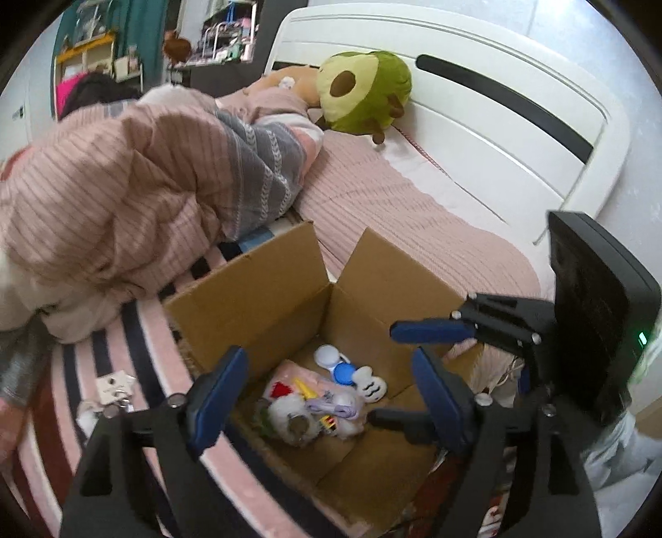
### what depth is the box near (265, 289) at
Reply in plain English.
Its depth is about 20.2 centimeters.

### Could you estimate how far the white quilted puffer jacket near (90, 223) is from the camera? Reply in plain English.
The camera can't see the white quilted puffer jacket from here.

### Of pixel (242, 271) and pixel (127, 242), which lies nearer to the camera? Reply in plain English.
It's pixel (242, 271).

